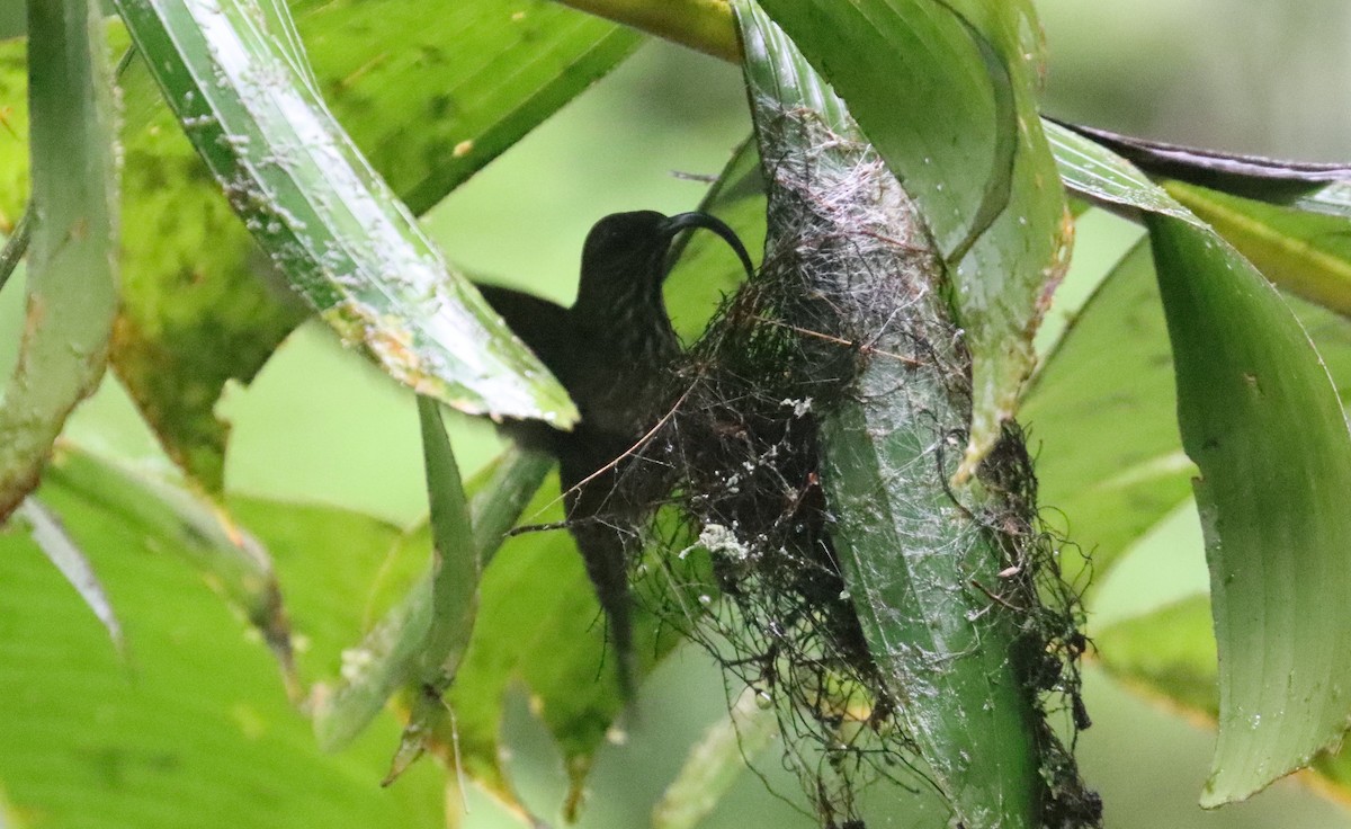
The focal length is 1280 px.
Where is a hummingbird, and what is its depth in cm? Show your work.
Pixel: (609, 389)
Opposite edges: (617, 214), (626, 696)
Span in pixels = √((626 − 617)² + (696 − 214)²) = 482 px
Actual span ≈ 10.5 cm
Distance = focal length × actual span ÷ span in pixels = 1280 × 10.5 ÷ 482 = 27.9 cm
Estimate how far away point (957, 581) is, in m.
0.208
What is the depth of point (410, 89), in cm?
28.8
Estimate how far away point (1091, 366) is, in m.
0.323
